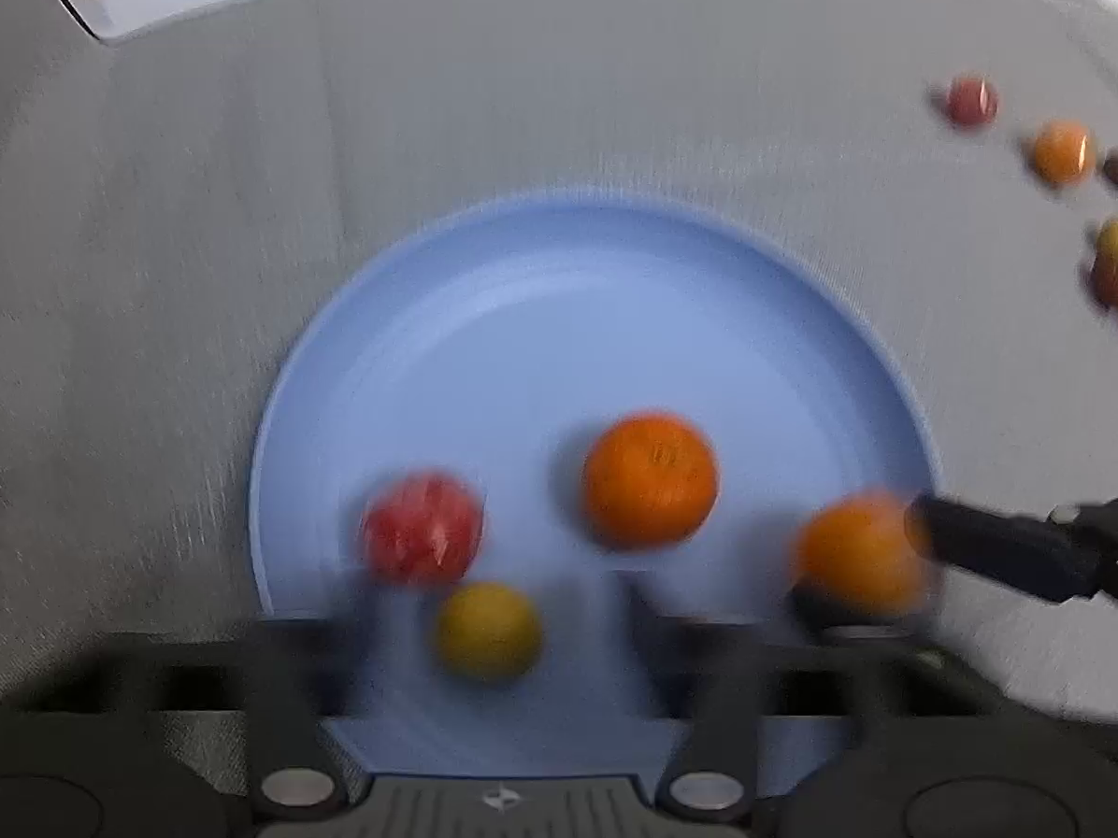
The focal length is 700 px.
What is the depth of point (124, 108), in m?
0.270
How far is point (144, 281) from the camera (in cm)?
22.7
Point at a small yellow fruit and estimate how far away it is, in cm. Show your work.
Position in the image: (489, 627)
Edges: (437, 624), (542, 639)
Size in pixels = sqrt((542 - 437)^2 + (639 - 624)^2) = 106 px
True size ≈ 2.6 cm
Distance from the camera = focal length * true size / size in pixels = 700 * 2.6 / 106 = 17.2 cm
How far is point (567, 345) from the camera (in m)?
0.213
